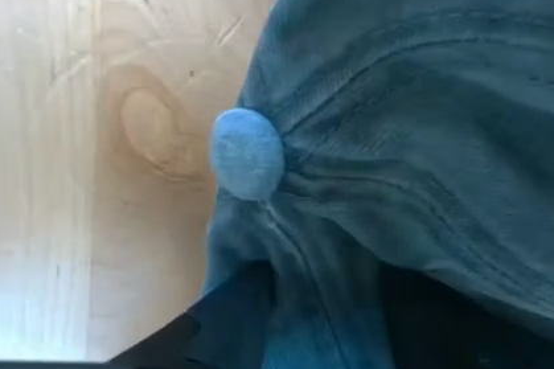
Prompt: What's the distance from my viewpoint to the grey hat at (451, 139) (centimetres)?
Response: 8.0cm

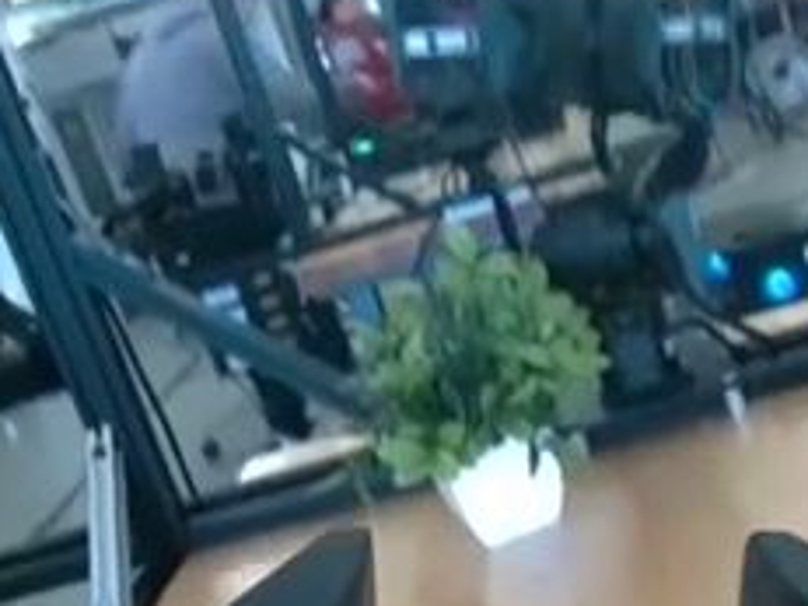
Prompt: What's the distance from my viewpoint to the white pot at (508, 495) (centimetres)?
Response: 63.0cm

